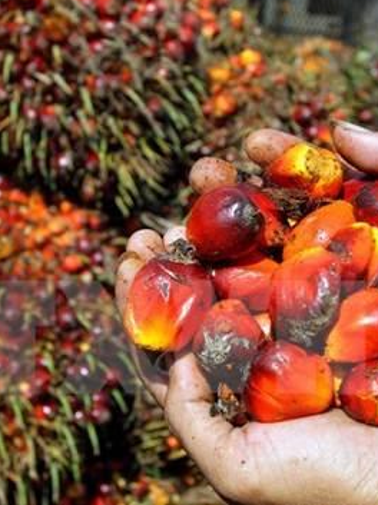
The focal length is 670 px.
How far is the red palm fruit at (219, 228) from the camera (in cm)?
27.5
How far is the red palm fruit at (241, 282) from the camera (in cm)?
28.0
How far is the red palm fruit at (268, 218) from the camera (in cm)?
29.2
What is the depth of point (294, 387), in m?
0.254
